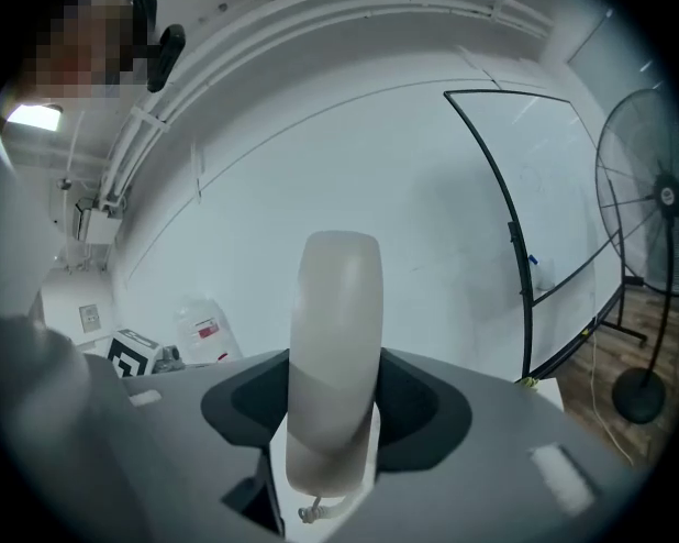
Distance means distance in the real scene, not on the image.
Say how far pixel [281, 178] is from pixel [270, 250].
42.0 cm
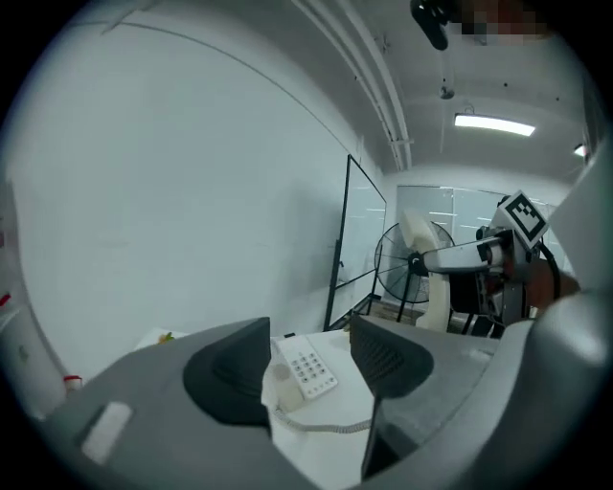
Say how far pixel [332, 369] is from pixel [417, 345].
46.6 cm
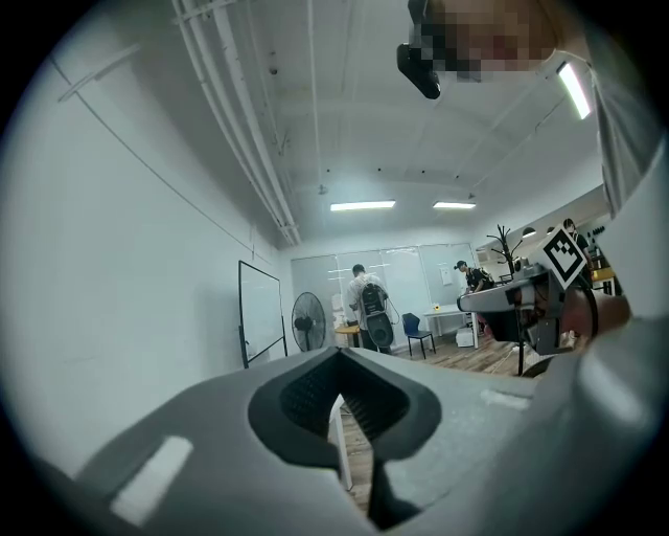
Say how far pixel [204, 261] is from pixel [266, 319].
89.5 cm
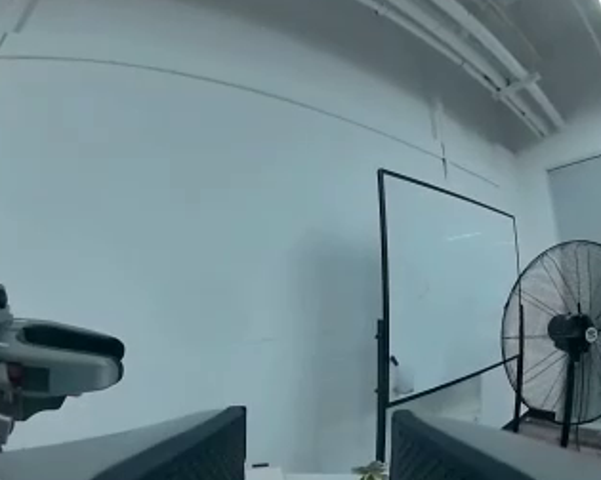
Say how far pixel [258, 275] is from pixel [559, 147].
277.3 cm
